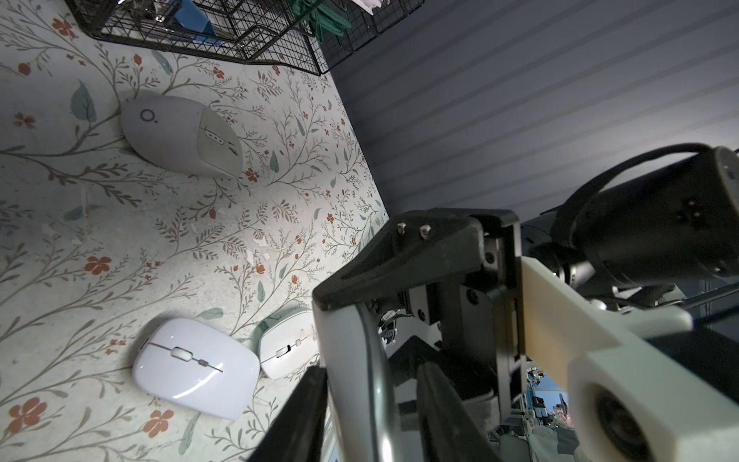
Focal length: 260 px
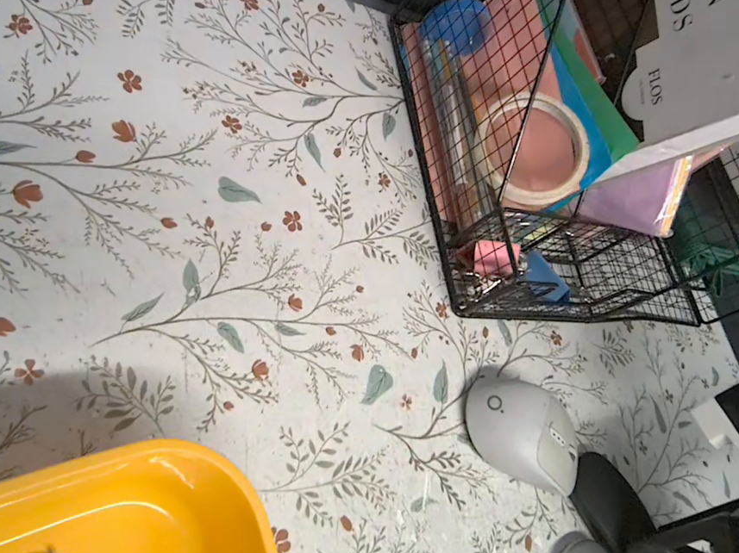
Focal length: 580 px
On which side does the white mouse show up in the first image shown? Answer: left
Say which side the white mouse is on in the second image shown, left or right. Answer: right
